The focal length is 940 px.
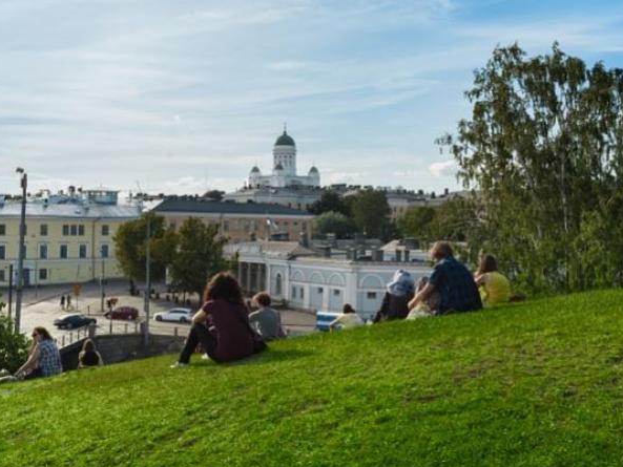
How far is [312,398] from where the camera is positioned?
11.3 meters

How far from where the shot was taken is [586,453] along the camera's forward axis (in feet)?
26.9

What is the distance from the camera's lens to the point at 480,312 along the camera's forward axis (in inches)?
628

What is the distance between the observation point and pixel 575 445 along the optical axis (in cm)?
838

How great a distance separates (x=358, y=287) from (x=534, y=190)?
34.6 meters

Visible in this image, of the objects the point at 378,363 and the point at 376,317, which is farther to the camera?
the point at 376,317

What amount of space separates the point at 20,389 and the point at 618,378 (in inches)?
417

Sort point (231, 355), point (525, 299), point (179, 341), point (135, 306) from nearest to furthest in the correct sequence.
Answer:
point (231, 355) → point (525, 299) → point (179, 341) → point (135, 306)

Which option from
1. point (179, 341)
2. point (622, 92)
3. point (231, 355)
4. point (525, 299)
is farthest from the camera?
point (179, 341)

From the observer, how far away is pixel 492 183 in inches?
1663

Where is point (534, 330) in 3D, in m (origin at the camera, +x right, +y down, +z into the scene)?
(3.17, 1.38, 13.32)

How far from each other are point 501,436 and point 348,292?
67.0 meters

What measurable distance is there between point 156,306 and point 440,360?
69.4m

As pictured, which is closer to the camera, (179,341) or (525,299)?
(525,299)

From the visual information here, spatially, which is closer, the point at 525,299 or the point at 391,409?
the point at 391,409

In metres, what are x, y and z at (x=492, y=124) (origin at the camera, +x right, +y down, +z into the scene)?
(8.05, -4.86, 41.73)

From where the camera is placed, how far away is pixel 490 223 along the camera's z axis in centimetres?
4257

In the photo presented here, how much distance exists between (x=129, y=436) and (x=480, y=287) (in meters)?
9.25

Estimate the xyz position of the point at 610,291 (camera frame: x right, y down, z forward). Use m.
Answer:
(5.52, 1.07, 17.20)

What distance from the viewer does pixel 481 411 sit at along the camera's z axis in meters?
9.60

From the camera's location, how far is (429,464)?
859 cm

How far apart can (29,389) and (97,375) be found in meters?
1.15

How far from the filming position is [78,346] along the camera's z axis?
1676 inches
